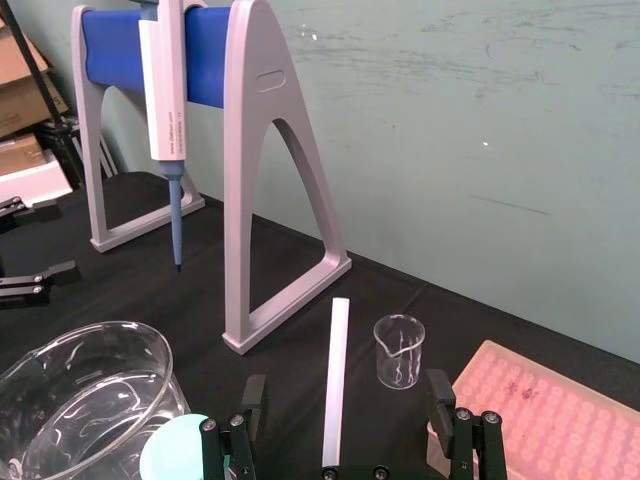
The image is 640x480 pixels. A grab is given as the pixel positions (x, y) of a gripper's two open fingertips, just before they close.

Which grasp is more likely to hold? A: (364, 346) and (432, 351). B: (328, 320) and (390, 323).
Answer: A

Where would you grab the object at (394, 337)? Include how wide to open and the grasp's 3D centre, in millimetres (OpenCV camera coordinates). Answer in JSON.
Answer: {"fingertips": [[361, 353], [435, 362]], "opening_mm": 60, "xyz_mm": [60, 91, 321]}

